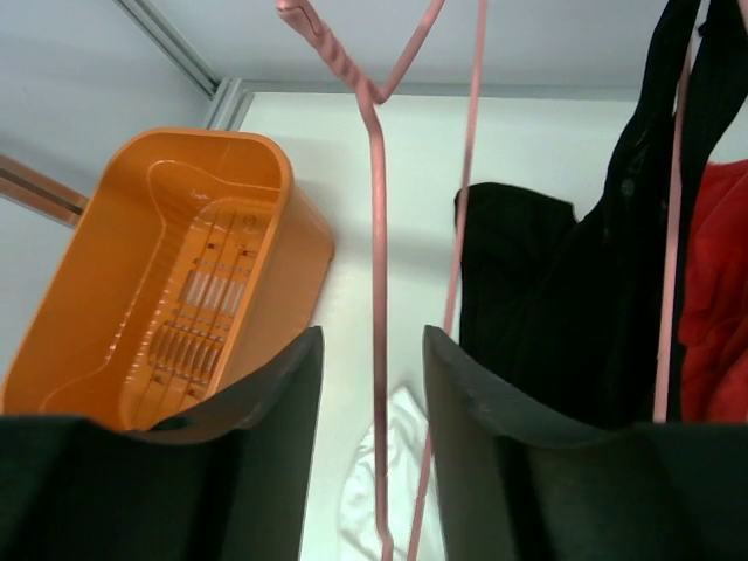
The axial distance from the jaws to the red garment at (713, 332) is 129 millimeters.
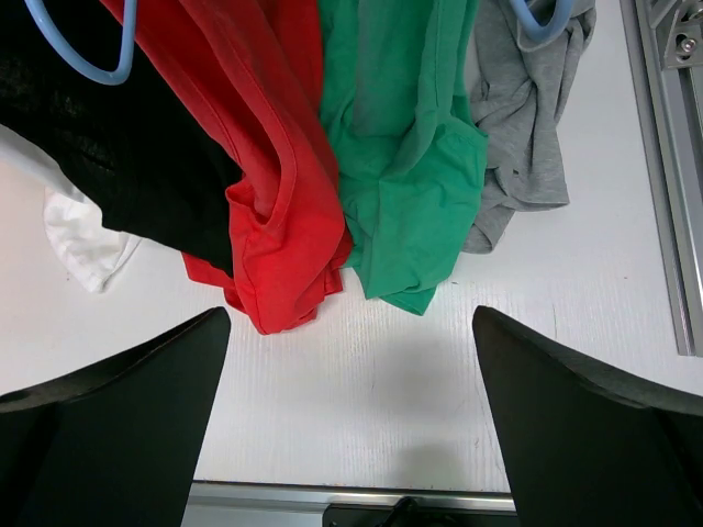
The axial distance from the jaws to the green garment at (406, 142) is 187 millimeters.
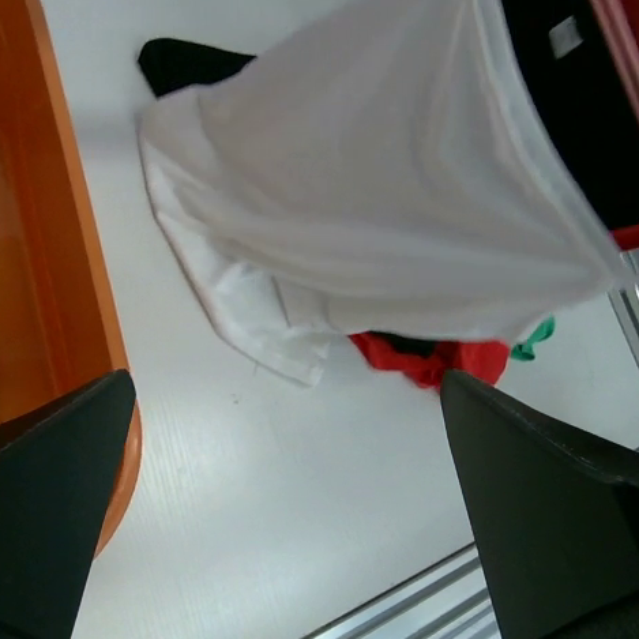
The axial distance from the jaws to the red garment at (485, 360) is 234 millimeters.
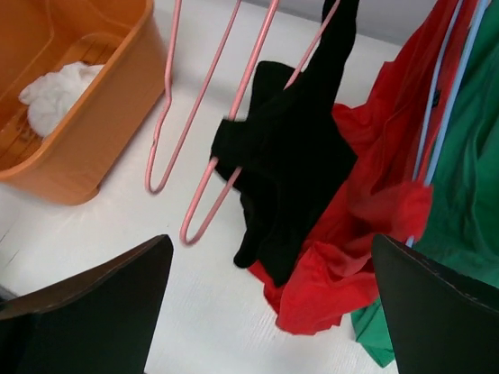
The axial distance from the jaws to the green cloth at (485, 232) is 116 millimeters.
